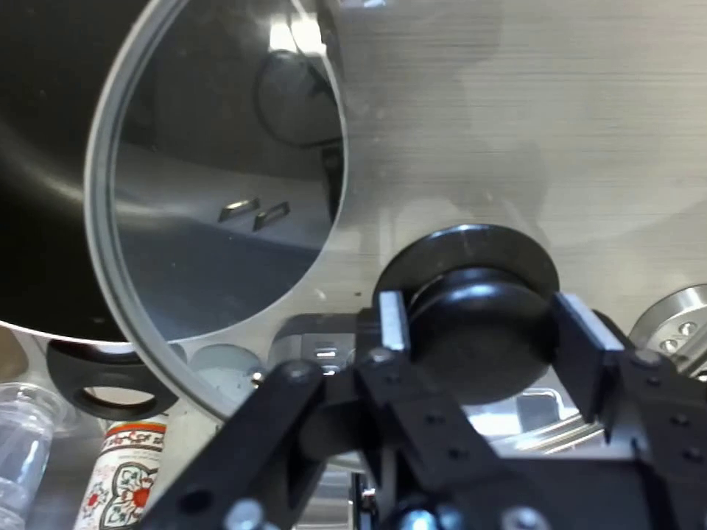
Input: is the black knob at x=483, y=339 nearer to camera compared to the lid at x=450, y=140
Return a boolean.
Output: True
Input: ok so the spot at x=71, y=447 and the spot at x=15, y=168, which one is further away from the camera in this shot
Output: The spot at x=71, y=447.
Input: What's the straight distance from the spot at x=516, y=82 over to the black knob at x=483, y=339, in cm? No need to be exact.
Output: 22 cm.
Input: Between the spot at x=379, y=380 and the spot at x=72, y=286, which is further from where the shot was taken?
Output: The spot at x=72, y=286.
Input: Measure how far the lid at x=450, y=140 and the spot at x=109, y=40 are from each other. Use cm. No need to be exact.
Output: 20 cm.
Input: Distance of the spot at x=109, y=40 from the lens, in cm? No need to be exact.
Output: 30 cm.
